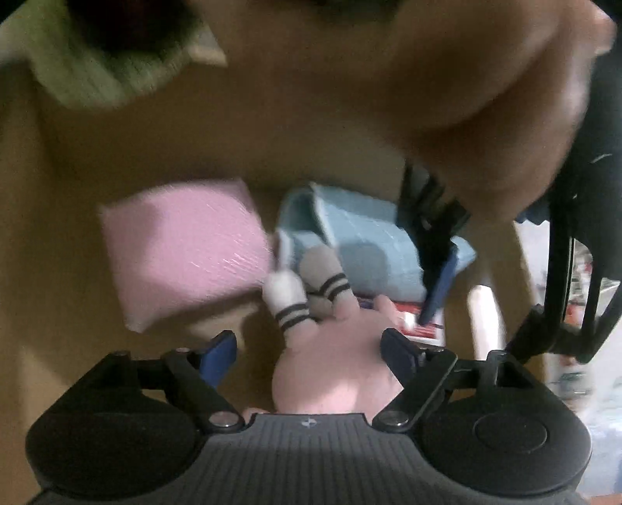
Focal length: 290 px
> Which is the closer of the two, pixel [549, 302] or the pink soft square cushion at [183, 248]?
Pixel [549, 302].
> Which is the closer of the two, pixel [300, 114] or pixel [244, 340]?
Pixel [300, 114].
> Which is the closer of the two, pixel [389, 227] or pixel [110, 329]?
Pixel [110, 329].
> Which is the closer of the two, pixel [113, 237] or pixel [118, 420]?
Pixel [118, 420].
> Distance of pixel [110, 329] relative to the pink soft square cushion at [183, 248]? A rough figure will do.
Around 8 centimetres.
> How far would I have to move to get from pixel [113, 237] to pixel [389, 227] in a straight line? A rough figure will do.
Around 22 centimetres.
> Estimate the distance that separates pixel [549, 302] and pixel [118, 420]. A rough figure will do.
Around 16 centimetres.
